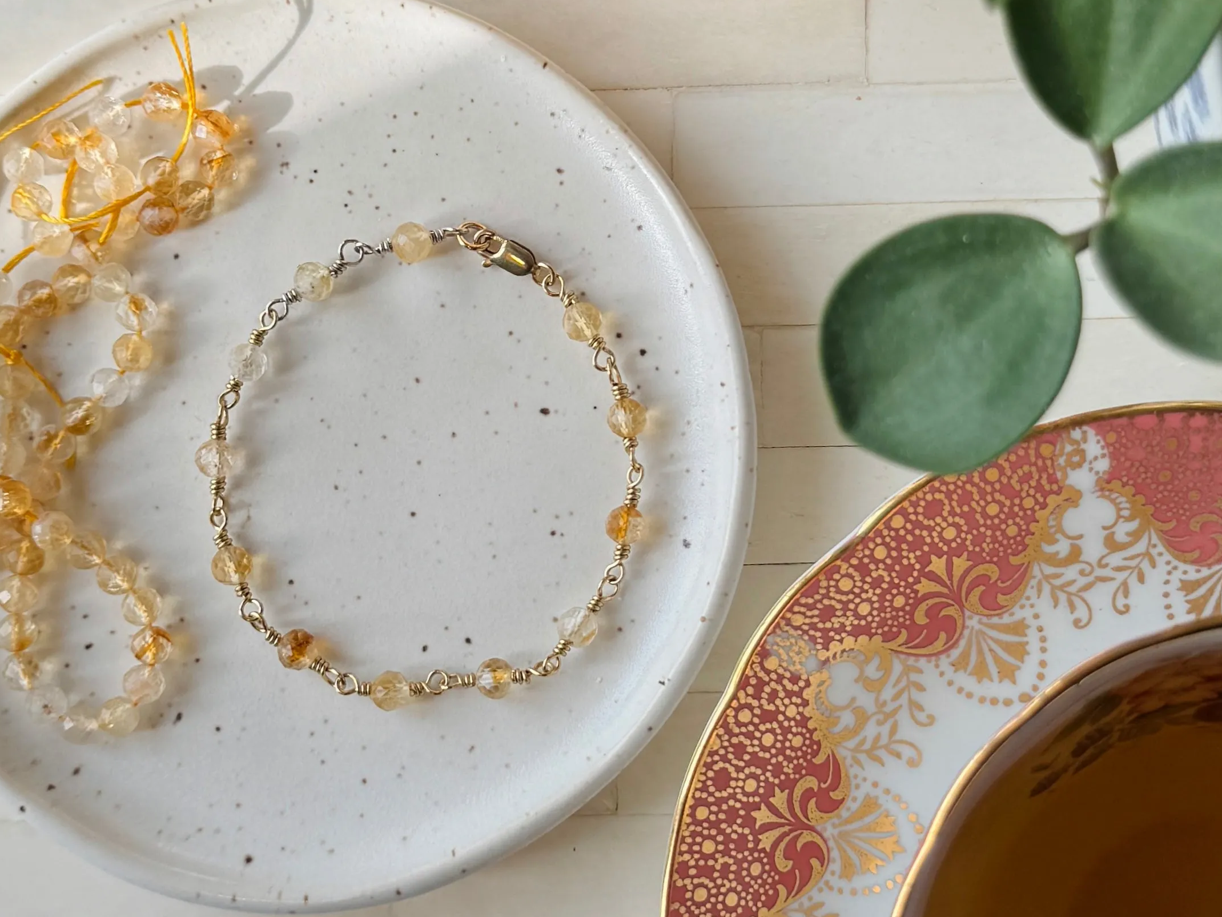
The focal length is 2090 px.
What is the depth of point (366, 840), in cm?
27.2
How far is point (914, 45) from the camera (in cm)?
27.3
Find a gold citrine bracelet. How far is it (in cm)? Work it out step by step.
Location: (255, 369)
Edge pixels: (390, 708), (464, 221)
Size in pixels = √((464 - 390)² + (708 - 221)²) = 493 px
Real size ≈ 6.4 cm
Depth = focal length · real size / size in pixels = 2090 · 6.4 / 493 = 27.1 cm
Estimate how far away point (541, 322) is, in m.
0.272
